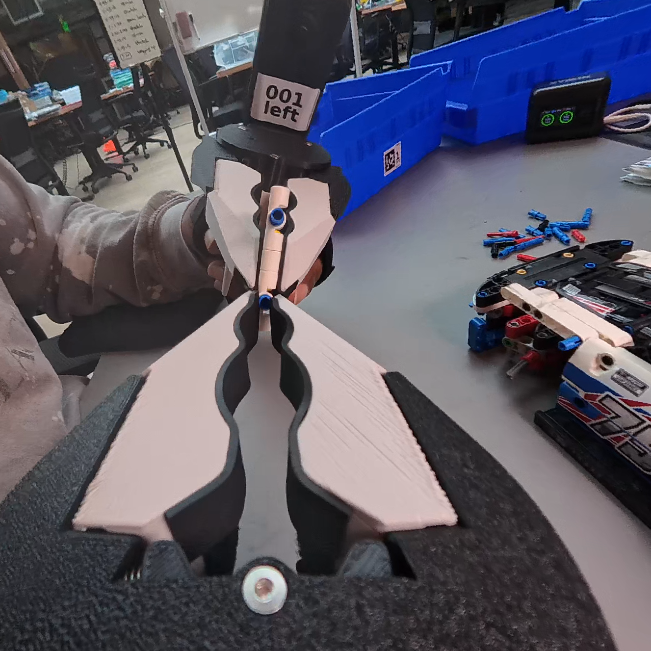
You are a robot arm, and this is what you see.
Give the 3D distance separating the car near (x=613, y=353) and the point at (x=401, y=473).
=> Approximately 16.2 cm.
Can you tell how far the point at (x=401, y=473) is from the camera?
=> Approximately 7.4 cm.
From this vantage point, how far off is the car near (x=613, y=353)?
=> Approximately 19.2 cm.
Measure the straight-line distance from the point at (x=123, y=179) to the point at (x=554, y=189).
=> Approximately 476.8 cm.
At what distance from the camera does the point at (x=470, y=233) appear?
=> Approximately 39.8 cm.
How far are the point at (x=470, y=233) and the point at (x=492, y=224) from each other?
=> Approximately 2.3 cm.
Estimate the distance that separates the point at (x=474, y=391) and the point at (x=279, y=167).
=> Approximately 17.5 cm.
